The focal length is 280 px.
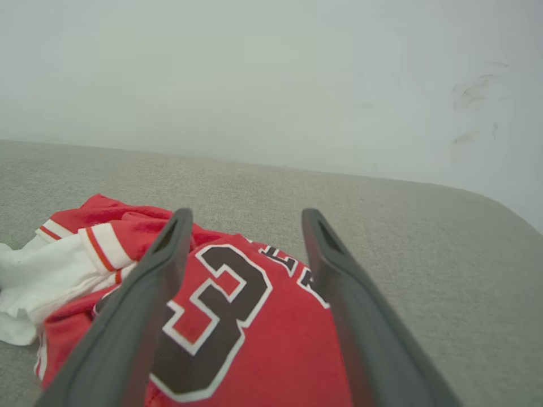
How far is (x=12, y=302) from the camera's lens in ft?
0.56

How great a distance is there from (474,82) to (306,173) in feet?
1.29

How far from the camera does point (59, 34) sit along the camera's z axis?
50.6 centimetres

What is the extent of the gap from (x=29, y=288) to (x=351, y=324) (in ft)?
0.68

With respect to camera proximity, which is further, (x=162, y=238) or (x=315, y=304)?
(x=315, y=304)

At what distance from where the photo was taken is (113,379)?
0.05 metres

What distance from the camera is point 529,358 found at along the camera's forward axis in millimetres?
203

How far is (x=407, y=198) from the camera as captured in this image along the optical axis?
386 millimetres

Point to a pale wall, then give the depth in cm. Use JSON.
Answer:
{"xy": [244, 85], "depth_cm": 55.2}

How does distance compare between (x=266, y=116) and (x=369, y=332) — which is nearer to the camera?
(x=369, y=332)

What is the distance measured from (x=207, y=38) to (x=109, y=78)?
0.763 ft

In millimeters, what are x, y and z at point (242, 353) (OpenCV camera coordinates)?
(-12, 64, 117)

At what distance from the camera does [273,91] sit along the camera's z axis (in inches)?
21.91

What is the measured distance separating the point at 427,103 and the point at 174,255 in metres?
0.62

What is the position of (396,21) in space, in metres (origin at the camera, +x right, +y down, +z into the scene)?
(0.218, -0.320, 0.491)

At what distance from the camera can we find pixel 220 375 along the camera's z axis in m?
0.11

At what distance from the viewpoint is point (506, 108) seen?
1.840 ft

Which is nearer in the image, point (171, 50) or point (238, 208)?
point (238, 208)
